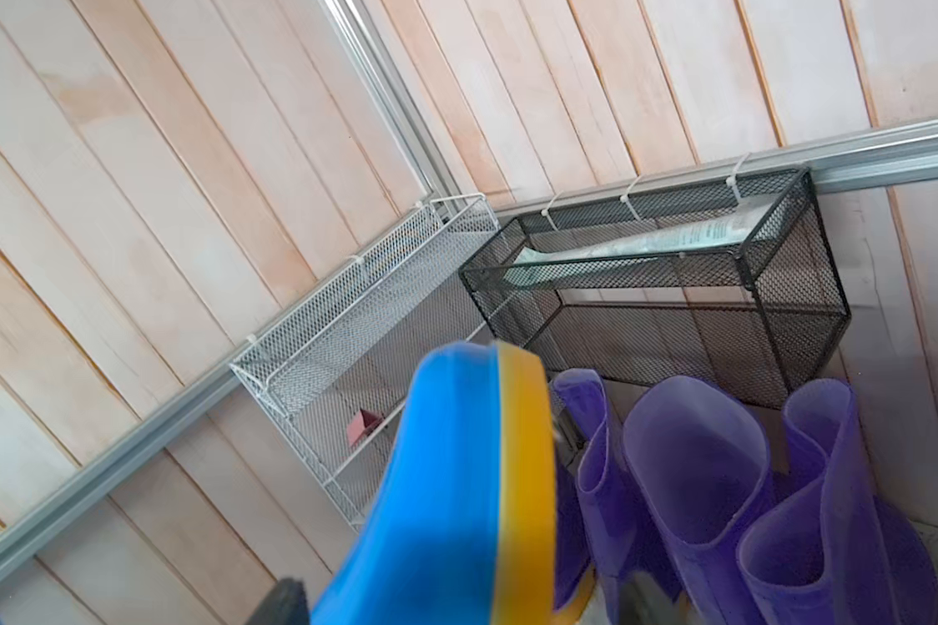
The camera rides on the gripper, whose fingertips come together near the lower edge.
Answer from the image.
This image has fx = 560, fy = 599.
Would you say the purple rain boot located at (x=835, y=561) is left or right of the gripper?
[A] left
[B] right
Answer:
B
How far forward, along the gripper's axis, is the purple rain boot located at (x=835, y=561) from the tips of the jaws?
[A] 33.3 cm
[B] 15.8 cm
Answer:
B
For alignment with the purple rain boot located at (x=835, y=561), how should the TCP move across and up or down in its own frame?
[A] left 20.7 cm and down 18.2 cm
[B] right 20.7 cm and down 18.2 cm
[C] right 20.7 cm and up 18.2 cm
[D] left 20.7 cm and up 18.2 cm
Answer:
B
